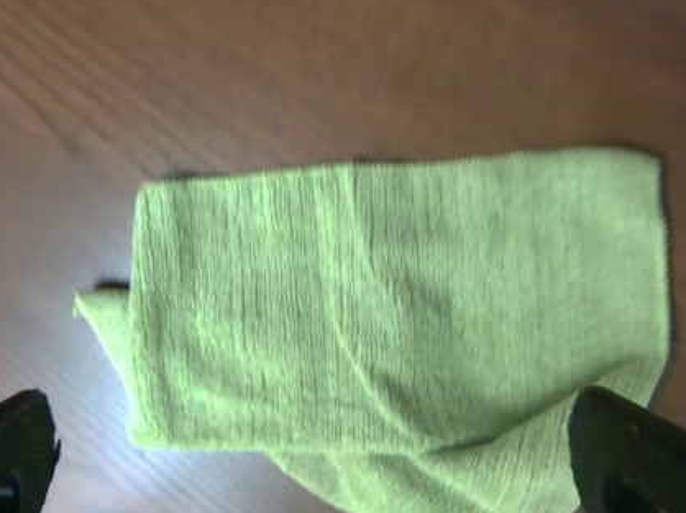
Query: What lateral correction lines the TCP up with the green cloth near (365,325)? Answer in metres.
Result: right 0.03m
Query: If we only count the gripper's forward direction, how far is the green cloth near (365,325) from the fingertips? Answer in metres.
Result: about 0.18m
